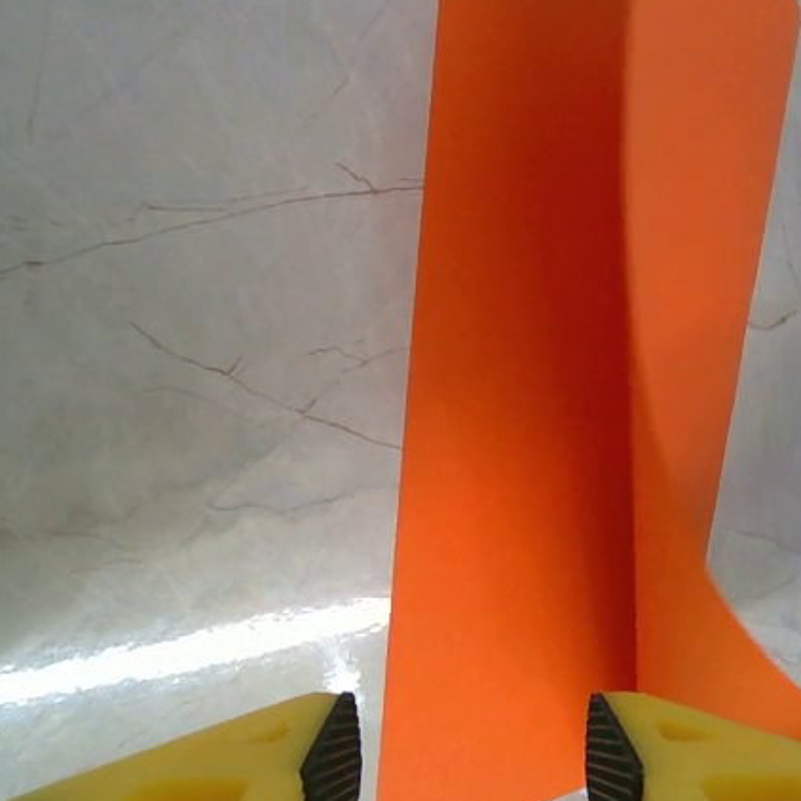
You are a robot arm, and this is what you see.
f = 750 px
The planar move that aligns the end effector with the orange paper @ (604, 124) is 2.8 centimeters right and 6.5 centimeters up.
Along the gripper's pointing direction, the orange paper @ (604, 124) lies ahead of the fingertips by 9.8 centimeters.
